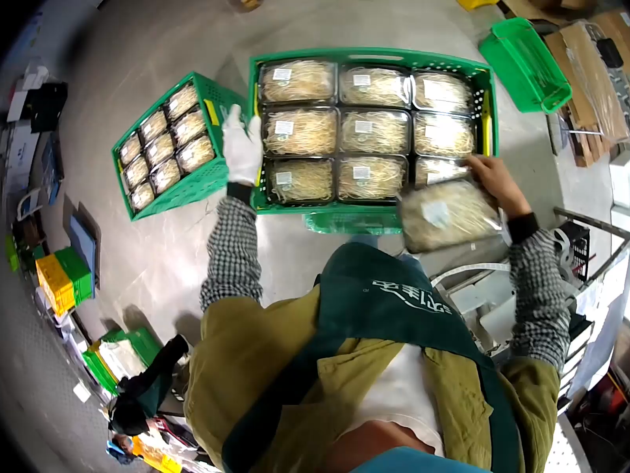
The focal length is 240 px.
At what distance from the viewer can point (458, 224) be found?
349 millimetres

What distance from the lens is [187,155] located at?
0.797 meters

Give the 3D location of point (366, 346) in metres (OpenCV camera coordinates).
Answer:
(0.052, 0.114, 0.231)

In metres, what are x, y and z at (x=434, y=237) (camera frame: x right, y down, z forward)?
(0.196, 0.000, 0.367)

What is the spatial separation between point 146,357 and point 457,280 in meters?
2.806

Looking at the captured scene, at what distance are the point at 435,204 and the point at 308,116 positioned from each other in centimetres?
33.7

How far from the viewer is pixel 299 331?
0.254 metres

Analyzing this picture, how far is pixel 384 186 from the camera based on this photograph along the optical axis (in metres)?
0.583

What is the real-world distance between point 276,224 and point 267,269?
294 mm

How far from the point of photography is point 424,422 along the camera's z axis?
13.5 cm

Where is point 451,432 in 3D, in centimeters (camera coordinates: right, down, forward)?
(10.5, 15.6, 12.2)

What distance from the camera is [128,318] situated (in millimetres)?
1658

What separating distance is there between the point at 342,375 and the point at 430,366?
0.294ft

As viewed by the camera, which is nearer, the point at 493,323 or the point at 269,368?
the point at 269,368

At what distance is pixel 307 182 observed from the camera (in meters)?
0.604

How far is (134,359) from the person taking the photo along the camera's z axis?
157.3 centimetres

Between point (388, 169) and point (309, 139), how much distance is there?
0.207m

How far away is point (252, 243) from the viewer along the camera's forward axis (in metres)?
0.428

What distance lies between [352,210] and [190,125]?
2.266ft
